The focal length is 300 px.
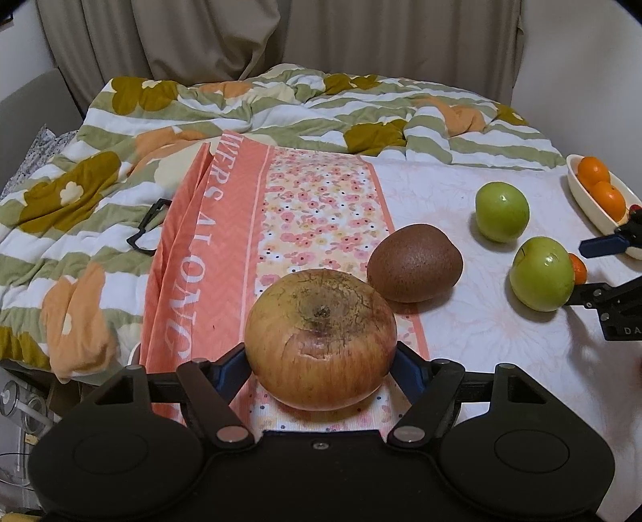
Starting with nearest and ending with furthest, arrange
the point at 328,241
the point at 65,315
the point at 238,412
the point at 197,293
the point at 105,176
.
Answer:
1. the point at 238,412
2. the point at 197,293
3. the point at 328,241
4. the point at 65,315
5. the point at 105,176

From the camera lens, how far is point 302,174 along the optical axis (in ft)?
0.942

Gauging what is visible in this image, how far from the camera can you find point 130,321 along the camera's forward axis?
1.368 feet

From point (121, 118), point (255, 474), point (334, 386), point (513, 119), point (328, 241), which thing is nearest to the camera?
point (255, 474)

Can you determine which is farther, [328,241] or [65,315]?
[65,315]

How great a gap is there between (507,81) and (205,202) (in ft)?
5.002

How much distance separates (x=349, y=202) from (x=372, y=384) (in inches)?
7.06

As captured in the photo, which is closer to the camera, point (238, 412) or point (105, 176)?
point (238, 412)

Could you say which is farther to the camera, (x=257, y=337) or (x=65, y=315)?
(x=65, y=315)

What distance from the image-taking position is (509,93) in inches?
40.89

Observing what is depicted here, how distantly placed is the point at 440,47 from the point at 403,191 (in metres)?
1.327

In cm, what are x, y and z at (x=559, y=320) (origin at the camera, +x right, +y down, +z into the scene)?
(19.3, 3.3, 18.5)

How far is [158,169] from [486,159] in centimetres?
82.7

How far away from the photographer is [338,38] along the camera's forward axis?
999mm

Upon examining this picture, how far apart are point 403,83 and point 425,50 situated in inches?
12.42

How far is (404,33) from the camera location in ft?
3.110

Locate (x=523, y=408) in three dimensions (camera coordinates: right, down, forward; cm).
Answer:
(5.5, 3.5, 6.3)

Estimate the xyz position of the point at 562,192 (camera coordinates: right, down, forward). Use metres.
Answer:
(0.322, -0.117, 0.290)

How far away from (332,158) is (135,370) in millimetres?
311

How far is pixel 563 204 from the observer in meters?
0.274

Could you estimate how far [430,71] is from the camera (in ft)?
3.664

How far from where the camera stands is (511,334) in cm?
18.2

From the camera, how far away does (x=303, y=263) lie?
0.221 m
